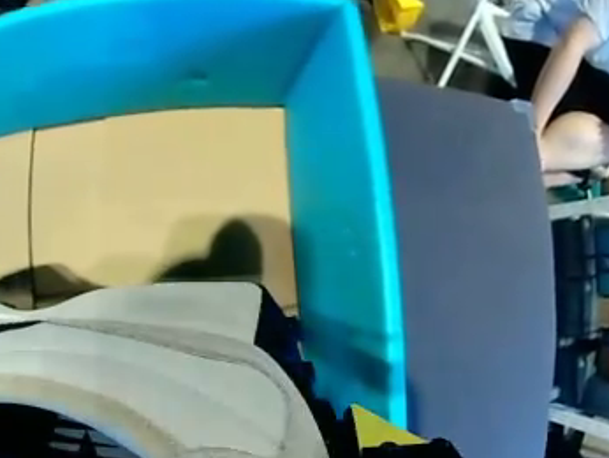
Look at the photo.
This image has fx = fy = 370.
what depth is pixel [227, 7] at
Tell me briefly. Pixel [227, 7] appears at a camera distance of 16.3 centimetres.
Is it the case that pixel [337, 291] lies farther from the camera than pixel [463, 259]? Yes or no? No.
Which of these two is further from the camera: pixel [405, 141], pixel [305, 344]? Tell me briefly. Comparing pixel [305, 344] and pixel [405, 141], the more distant object is pixel [405, 141].
Check whether the distance from the camera to pixel [551, 282] exceeds 90 centimetres. Yes or no? No.
Find the distance between pixel [564, 85] and the camera. Tell me briefly. Measured from the camera, pixel [564, 85] is 69.1 centimetres away.
Pixel [551, 282] is how far from pixel [463, 259]? Tell me briefly. The distance from pixel [463, 259] to pixel [551, 282] is 15.2 centimetres.
